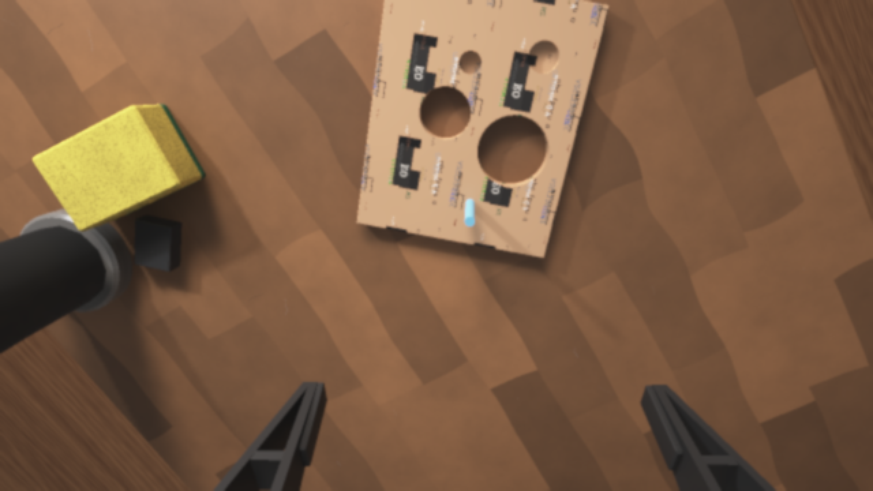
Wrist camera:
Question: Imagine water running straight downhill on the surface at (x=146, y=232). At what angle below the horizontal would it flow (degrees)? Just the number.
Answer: 0

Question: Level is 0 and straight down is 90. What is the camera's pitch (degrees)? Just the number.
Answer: 72

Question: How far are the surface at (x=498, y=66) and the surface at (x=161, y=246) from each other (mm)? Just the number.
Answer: 307

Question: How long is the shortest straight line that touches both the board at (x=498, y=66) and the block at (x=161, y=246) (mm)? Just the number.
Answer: 154

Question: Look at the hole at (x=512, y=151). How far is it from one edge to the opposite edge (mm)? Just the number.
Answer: 53

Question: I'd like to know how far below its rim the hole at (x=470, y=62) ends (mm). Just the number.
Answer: 7

